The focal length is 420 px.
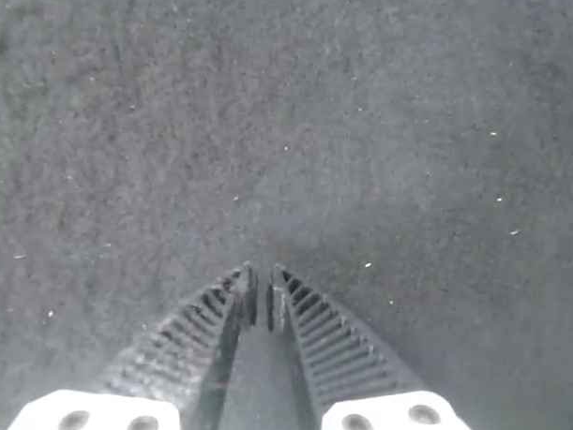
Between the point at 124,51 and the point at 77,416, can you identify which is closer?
the point at 77,416

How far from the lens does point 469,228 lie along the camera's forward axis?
0.156 metres

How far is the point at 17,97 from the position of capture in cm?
14.8

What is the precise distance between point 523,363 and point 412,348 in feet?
0.139

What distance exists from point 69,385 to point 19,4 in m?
0.132

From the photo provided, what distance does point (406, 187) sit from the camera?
154 millimetres

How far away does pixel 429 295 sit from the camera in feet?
0.502

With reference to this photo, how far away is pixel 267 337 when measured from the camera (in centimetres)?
14.0

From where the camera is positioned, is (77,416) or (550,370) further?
(550,370)

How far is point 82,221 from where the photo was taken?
146 millimetres

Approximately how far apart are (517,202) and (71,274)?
0.160m

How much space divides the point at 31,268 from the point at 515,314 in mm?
170

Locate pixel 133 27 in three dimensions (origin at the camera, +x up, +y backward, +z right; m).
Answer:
(0.066, -0.150, -0.054)

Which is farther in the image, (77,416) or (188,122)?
(188,122)

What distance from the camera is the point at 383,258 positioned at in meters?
0.153

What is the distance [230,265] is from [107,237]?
43 millimetres

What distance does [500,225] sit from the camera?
157mm

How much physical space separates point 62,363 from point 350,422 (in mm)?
109

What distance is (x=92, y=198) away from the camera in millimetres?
147

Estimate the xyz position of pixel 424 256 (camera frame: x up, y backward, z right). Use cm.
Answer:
(-1.5, -15.4, 5.0)

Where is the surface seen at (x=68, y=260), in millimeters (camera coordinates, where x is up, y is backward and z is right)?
(-16, -145, -74)
